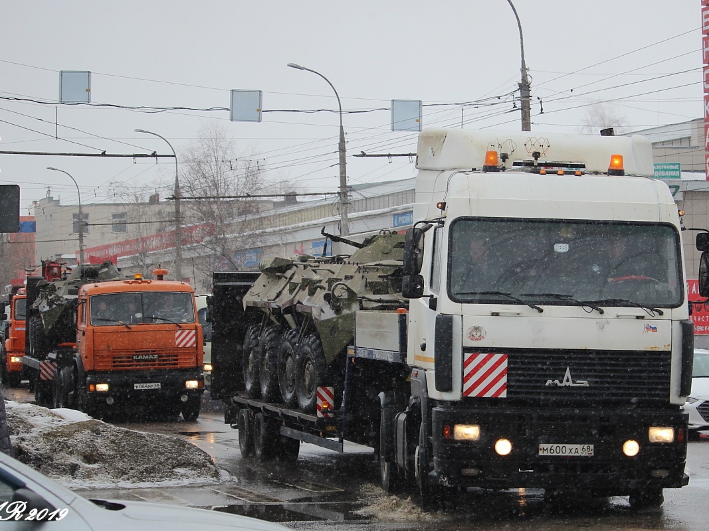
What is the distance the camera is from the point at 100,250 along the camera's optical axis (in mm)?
77775

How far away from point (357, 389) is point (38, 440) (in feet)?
13.1

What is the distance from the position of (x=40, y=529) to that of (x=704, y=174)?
4325cm

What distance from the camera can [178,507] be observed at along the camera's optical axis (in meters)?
4.98

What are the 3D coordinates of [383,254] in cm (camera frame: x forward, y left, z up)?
(1302, -36, 14)

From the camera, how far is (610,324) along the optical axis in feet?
29.0

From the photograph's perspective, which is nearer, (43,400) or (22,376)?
(43,400)

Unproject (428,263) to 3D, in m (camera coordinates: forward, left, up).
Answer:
(9.48, -0.67, 0.02)

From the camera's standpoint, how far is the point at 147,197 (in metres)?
69.8

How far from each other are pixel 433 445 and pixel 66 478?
4.97 meters

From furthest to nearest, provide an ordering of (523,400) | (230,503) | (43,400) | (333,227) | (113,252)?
(113,252), (333,227), (43,400), (230,503), (523,400)

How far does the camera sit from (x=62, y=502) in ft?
13.6

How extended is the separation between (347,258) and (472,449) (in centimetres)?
562

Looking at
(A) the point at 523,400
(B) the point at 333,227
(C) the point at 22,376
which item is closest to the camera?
(A) the point at 523,400

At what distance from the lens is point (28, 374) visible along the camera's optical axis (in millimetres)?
30497

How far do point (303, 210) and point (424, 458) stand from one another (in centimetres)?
4814

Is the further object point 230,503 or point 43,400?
point 43,400

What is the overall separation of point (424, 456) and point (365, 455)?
616 centimetres

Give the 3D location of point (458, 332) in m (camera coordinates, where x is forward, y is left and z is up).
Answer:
(8.80, -0.87, -0.57)

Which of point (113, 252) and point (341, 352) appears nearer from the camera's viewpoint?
point (341, 352)

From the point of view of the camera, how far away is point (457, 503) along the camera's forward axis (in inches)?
407

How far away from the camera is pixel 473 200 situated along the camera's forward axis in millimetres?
9189

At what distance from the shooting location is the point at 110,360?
2033 cm
